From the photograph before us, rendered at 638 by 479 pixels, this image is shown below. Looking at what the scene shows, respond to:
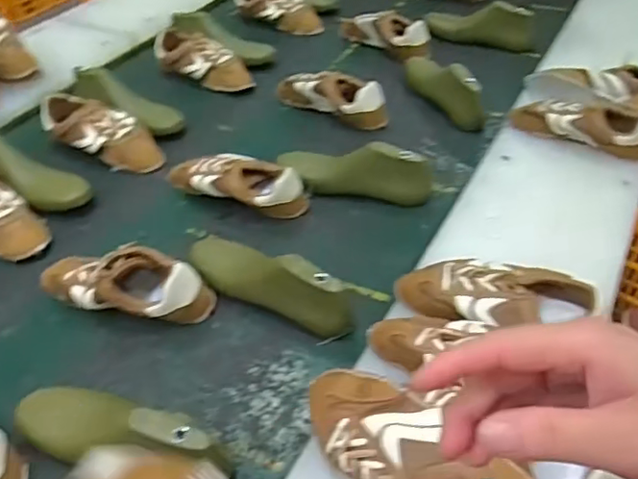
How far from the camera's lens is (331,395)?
0.586 metres

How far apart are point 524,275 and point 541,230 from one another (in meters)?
0.157

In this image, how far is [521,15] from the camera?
1272 mm

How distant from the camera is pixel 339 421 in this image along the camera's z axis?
0.561m

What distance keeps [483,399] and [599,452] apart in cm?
5.6

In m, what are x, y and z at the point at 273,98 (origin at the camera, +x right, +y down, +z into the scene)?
(-0.093, -0.290, 1.238)

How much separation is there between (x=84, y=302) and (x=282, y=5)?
95.0 centimetres

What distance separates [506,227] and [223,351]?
421 mm

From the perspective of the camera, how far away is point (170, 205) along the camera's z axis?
40.04 inches

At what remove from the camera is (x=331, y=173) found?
0.954 m

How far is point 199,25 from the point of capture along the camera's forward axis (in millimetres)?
1304

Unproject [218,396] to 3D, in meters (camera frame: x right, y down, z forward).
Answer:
(-0.123, 0.194, 0.728)

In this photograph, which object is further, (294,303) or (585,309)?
(294,303)

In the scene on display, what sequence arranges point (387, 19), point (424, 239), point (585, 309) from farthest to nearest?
point (387, 19), point (424, 239), point (585, 309)

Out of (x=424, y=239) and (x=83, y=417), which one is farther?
(x=424, y=239)

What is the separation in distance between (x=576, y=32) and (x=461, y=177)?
61.8cm

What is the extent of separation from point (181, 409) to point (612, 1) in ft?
4.477

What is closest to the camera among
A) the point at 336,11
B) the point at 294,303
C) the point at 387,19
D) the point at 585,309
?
the point at 585,309

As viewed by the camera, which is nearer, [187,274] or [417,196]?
[187,274]

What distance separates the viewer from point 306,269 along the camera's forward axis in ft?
2.415

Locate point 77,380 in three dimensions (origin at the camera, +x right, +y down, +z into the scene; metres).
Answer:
(-0.302, 0.177, 0.755)

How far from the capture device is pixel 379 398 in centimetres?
56.1

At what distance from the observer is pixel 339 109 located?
110.5 centimetres
